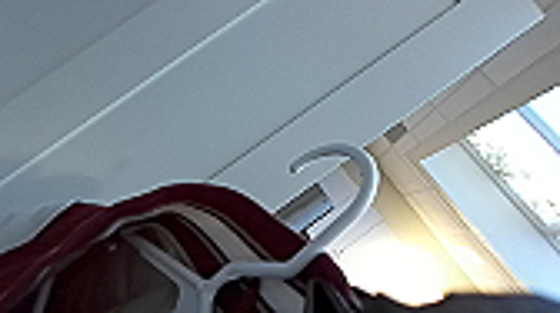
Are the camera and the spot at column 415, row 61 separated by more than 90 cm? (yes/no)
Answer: No.
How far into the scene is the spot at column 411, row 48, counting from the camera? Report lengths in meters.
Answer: Approximately 0.489 m.
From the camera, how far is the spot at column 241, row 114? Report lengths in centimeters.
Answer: Approximately 50.5 cm.
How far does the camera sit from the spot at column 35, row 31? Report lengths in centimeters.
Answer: Approximately 43.9 cm.
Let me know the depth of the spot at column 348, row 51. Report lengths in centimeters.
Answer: Approximately 49.3 cm.
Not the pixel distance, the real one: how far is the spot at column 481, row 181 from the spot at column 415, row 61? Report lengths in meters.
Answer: Approximately 3.167 m.
